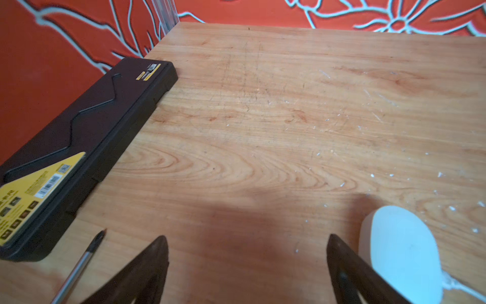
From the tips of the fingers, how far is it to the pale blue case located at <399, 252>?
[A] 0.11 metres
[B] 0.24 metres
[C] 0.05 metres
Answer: [A] 0.11 metres
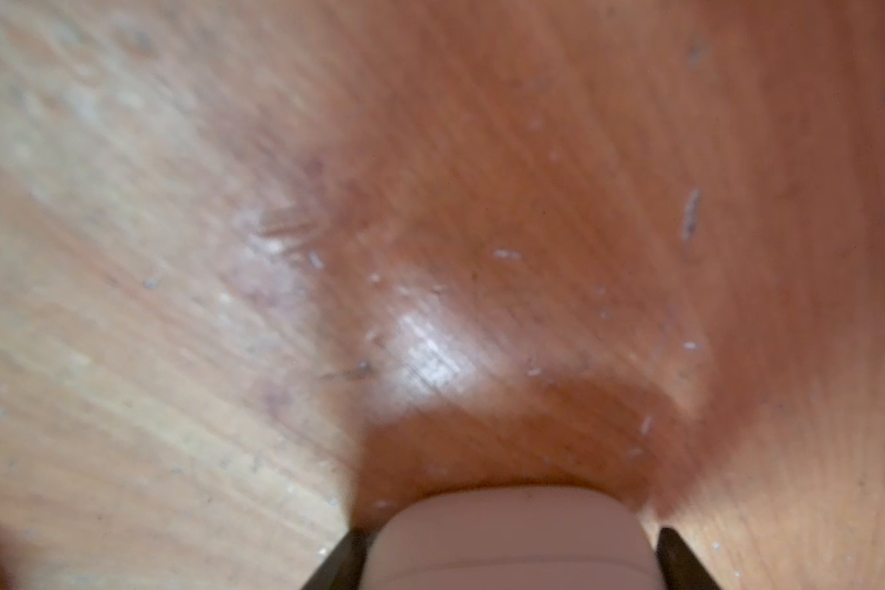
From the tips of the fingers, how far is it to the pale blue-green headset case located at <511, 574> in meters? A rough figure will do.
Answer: 0.03 metres
